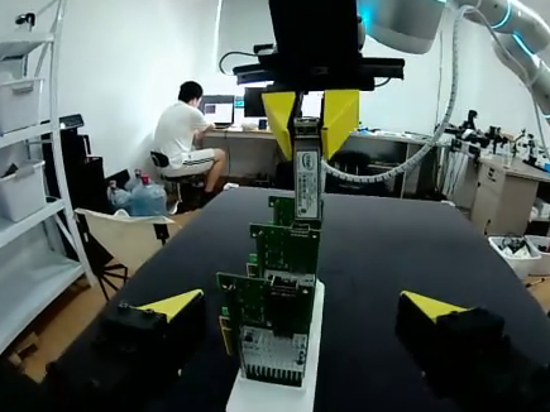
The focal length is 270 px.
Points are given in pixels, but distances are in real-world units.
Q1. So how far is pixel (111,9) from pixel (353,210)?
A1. 2.70 meters

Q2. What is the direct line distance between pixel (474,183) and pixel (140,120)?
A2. 3.29 meters

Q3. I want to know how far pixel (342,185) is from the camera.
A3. 2.25 meters

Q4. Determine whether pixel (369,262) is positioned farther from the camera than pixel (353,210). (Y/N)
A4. N

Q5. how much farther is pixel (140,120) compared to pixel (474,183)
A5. 0.57 meters

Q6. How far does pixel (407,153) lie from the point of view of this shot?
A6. 2.49 meters

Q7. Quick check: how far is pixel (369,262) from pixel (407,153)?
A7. 2.47 meters

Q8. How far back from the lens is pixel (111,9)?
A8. 1.60 meters

